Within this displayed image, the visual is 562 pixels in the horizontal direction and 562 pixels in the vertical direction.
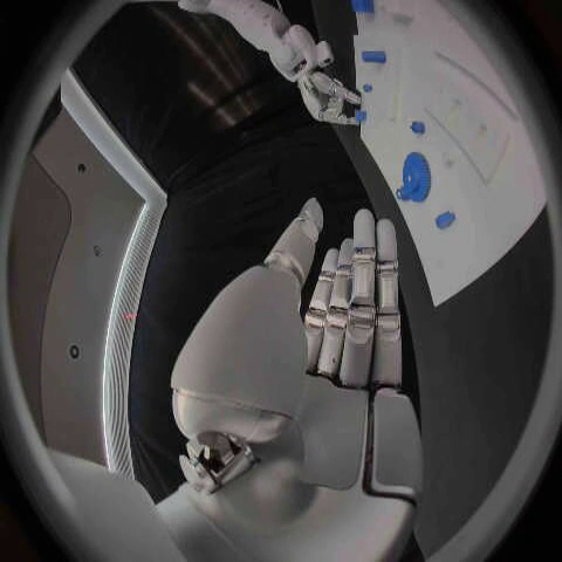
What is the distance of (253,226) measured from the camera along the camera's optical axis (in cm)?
84.4

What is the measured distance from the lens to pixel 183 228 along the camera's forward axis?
1105 millimetres

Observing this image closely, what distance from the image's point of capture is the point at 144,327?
93.1 centimetres

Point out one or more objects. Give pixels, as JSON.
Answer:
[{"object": "peg", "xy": [360, 115]}]

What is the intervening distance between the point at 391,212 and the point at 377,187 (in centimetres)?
6.2

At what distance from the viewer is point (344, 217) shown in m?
0.671

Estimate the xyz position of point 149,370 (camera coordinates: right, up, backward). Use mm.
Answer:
(-905, -476, -791)

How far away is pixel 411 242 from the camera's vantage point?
21.3cm

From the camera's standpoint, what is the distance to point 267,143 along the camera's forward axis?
1.095 m

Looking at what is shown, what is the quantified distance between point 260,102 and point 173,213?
109.4 cm

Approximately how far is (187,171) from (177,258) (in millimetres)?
860

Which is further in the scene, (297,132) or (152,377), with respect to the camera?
(297,132)

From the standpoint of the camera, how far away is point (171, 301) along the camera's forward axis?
89.7 centimetres

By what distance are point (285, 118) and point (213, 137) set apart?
63.3cm

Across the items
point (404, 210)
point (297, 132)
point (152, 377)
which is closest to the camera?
point (404, 210)

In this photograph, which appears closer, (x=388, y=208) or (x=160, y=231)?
(x=388, y=208)

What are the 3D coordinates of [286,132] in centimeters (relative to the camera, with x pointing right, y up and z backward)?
(1.8, 95.6, -107.5)

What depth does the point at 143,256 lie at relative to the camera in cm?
116.6
